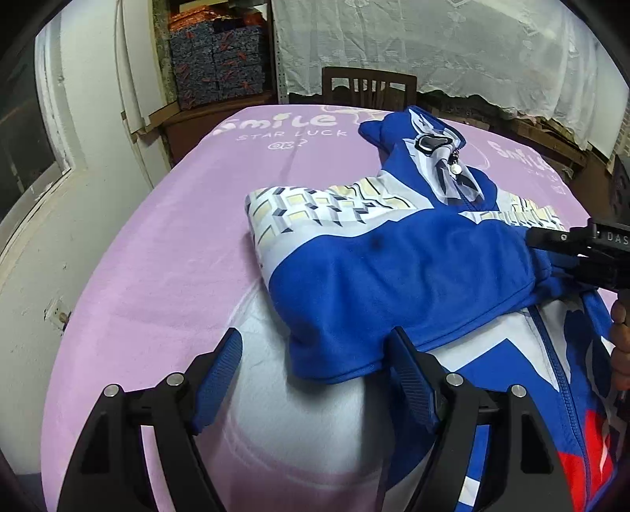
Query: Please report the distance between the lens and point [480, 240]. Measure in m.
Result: 0.151
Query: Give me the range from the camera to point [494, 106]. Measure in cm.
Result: 74.6
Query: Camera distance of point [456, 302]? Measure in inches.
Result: 5.0
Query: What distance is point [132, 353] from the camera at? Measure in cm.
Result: 13.1
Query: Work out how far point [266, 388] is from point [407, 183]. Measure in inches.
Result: 9.1
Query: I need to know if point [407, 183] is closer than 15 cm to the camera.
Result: nope
